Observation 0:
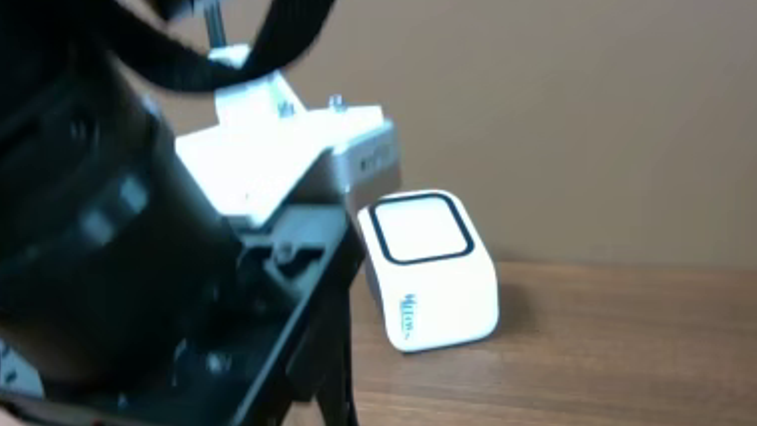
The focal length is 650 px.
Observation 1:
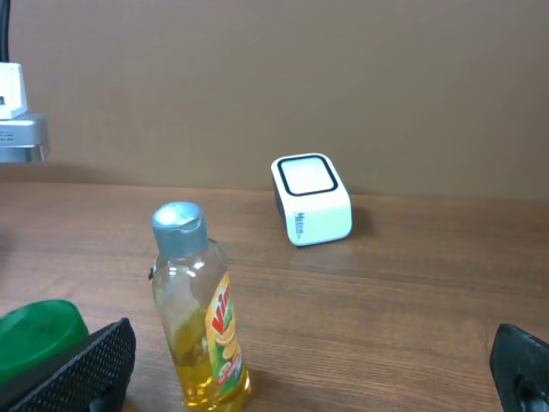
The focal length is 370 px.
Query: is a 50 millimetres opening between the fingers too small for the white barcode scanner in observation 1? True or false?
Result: True.
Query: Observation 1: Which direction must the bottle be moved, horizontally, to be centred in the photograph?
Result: right
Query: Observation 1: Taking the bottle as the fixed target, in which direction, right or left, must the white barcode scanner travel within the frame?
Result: left
